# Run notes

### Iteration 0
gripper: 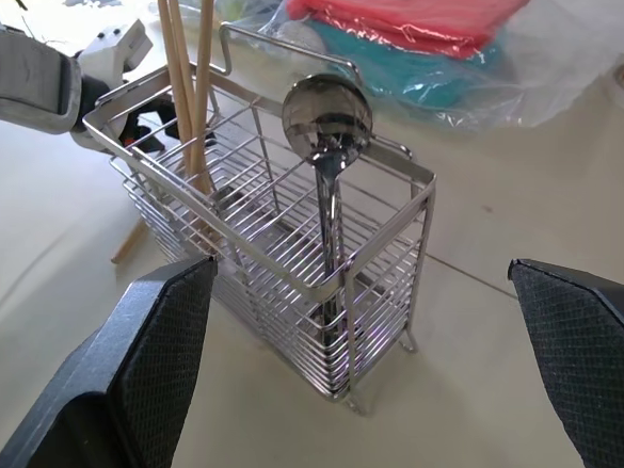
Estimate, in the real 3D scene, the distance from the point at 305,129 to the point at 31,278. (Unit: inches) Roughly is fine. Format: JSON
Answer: {"answer_in": 12}

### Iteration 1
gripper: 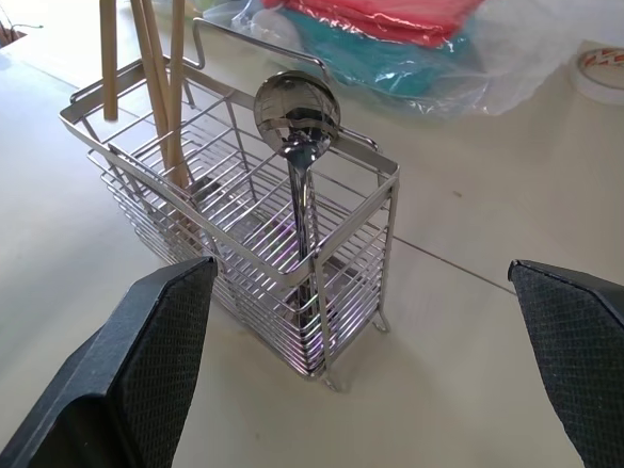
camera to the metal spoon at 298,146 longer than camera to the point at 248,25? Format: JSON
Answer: {"answer": false}
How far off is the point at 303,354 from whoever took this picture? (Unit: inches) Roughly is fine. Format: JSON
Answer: {"answer_in": 10}
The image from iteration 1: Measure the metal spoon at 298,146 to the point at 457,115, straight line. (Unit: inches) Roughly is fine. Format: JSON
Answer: {"answer_in": 11}
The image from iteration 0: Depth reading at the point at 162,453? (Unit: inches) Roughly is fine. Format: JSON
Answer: {"answer_in": 3}
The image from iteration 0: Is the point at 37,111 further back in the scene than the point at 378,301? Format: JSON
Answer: {"answer": true}
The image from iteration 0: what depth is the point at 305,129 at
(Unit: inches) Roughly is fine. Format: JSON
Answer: {"answer_in": 8}
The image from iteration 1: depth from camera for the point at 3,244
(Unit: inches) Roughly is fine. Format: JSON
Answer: {"answer_in": 15}
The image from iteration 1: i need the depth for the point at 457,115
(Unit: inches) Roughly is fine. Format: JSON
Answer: {"answer_in": 17}
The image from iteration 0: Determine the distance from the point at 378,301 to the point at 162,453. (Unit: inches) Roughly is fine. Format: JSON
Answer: {"answer_in": 6}
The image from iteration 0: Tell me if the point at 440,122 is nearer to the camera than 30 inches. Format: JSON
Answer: {"answer": true}
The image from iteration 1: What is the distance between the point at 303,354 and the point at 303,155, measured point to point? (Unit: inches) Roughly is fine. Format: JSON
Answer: {"answer_in": 5}
